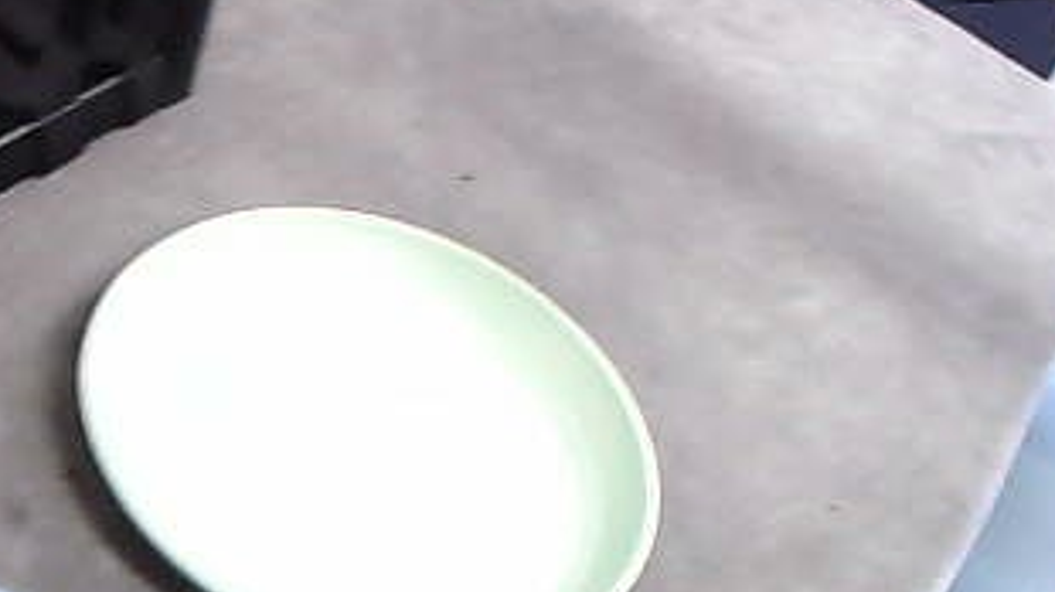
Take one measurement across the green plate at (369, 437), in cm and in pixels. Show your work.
Physical size: about 20.2 cm
Edges: (93, 305), (638, 577)
Size in pixels = sqrt((638 - 93)^2 + (577 - 305)^2) = 609 px
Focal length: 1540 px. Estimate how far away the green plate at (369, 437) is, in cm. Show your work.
Distance from the camera = focal length * physical size / size in pixels = 1540 * 20.2 / 609 = 51.1 cm
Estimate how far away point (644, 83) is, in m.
0.743
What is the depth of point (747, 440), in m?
0.599
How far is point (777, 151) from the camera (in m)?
0.739
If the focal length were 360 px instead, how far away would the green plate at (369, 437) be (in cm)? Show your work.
Distance from the camera = focal length * physical size / size in pixels = 360 * 20.2 / 609 = 11.9 cm
